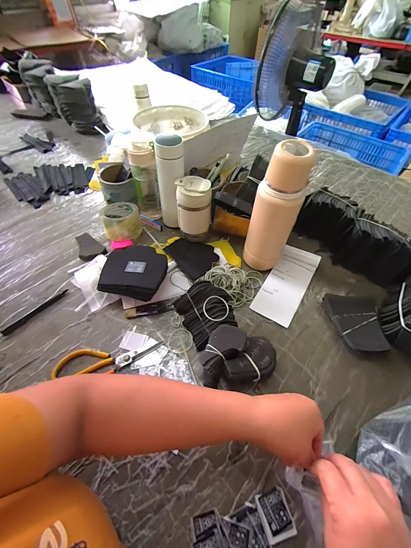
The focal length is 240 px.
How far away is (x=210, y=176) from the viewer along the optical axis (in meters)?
0.657

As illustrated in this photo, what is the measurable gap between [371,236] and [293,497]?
0.505 m

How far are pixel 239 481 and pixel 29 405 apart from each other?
30.9 cm

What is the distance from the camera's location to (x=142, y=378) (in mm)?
284

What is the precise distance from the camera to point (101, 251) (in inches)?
23.34

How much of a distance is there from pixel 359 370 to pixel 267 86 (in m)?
1.044

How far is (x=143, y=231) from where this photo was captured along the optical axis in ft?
2.154

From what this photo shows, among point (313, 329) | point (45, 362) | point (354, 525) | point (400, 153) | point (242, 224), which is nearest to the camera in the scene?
point (354, 525)

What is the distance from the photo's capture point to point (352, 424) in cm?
39.4

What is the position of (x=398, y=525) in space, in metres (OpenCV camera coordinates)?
(0.170, 0.222, 0.208)

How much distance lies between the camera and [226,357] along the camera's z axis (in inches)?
15.61

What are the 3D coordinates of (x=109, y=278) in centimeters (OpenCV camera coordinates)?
(-20.1, 1.0, 49.1)

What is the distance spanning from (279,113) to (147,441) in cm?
137.7

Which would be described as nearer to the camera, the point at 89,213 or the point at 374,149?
the point at 89,213

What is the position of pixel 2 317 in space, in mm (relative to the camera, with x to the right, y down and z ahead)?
(-422, 91, 489)

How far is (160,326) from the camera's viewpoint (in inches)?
19.35

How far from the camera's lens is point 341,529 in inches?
8.21

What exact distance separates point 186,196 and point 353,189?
62.5 centimetres

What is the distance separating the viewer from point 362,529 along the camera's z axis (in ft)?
0.665

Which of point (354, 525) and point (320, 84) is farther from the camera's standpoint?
point (320, 84)

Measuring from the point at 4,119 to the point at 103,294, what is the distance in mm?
1235

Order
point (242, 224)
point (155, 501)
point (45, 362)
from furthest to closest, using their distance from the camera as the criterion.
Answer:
point (242, 224) → point (45, 362) → point (155, 501)

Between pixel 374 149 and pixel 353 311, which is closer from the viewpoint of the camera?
pixel 353 311
